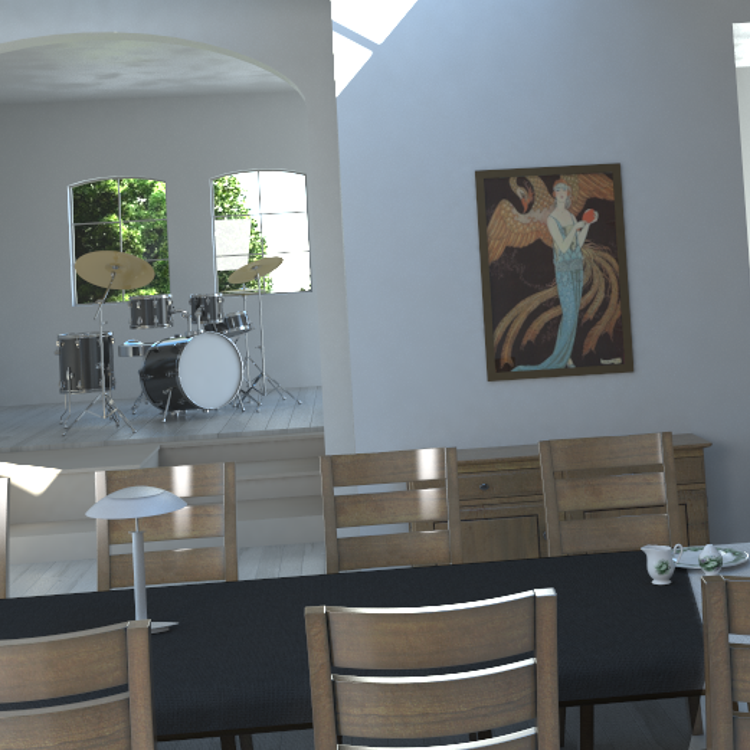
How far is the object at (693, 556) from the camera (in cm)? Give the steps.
Edges: (676, 559), (748, 559)
Physical size ≈ 20.4 cm
Apparent size = 748 - 676 = 72 px
Focal length ≈ 1280 px
Depth = focal length * physical size / apparent size = 1280 * 20.4 / 72 = 362.7 cm
